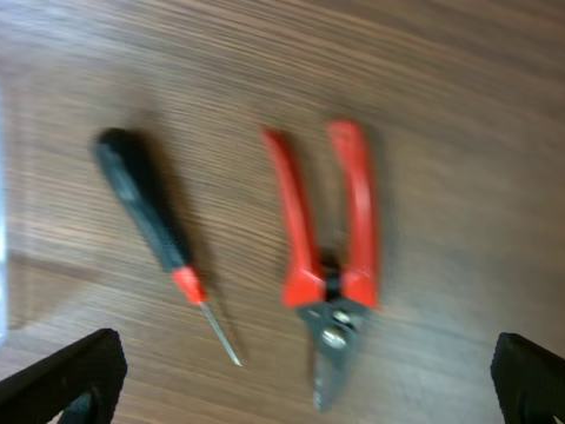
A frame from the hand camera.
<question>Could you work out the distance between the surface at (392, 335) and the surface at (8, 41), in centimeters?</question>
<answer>Just about 24.9 centimeters.</answer>
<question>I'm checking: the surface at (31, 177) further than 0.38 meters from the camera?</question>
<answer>nope</answer>
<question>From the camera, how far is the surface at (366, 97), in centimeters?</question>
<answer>Close to 17.8 centimeters.</answer>
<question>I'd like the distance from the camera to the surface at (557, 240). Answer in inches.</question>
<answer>Somewhere near 7.5 inches.</answer>
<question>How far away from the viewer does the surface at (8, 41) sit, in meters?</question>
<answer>Around 0.189 meters.</answer>
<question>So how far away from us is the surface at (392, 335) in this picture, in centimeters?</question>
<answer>About 22.0 centimeters.</answer>
